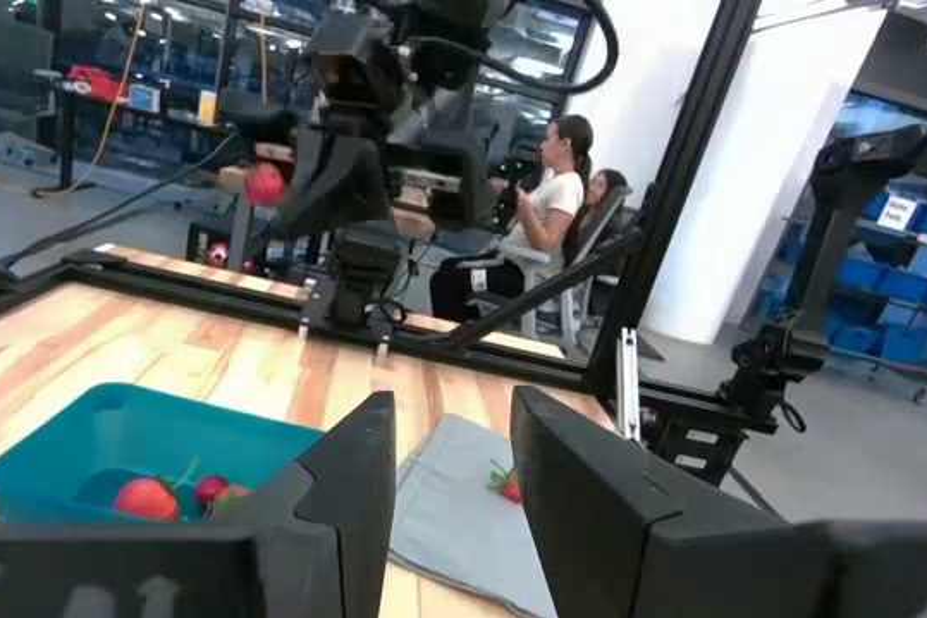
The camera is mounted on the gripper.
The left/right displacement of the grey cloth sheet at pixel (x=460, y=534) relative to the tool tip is 4 cm right.
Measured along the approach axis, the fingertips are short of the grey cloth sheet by 25 cm.
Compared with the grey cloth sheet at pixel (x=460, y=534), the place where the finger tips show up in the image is higher.
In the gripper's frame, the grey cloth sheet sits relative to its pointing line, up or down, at 25 cm down.
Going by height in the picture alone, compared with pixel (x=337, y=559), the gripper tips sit higher.
